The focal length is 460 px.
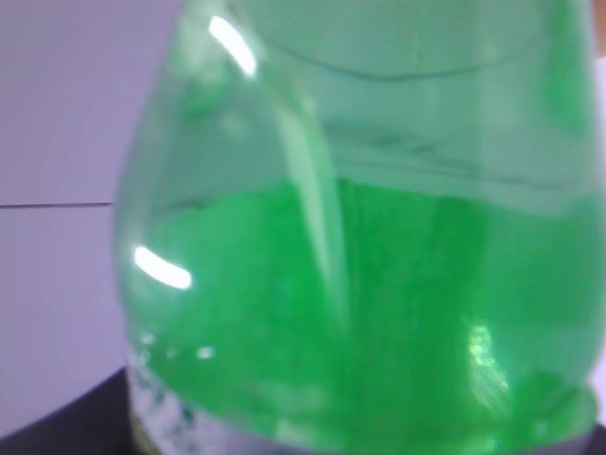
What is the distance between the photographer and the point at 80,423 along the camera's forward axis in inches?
2.68

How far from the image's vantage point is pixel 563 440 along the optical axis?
0.064 meters

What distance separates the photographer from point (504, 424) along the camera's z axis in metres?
0.069

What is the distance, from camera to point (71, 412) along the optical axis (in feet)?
0.235

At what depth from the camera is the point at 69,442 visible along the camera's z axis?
2.47 inches

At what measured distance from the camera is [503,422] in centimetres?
7.0
